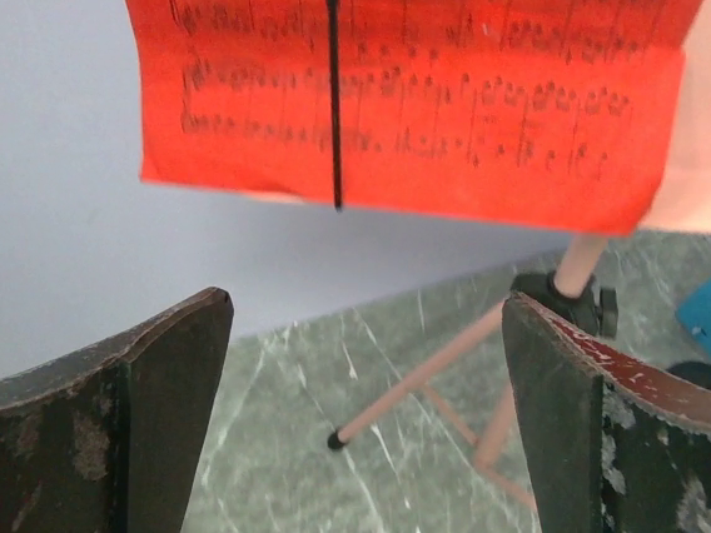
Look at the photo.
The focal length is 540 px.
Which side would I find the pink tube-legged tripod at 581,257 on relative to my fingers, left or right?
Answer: right
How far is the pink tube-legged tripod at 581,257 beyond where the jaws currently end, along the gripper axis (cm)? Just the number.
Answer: 11.8
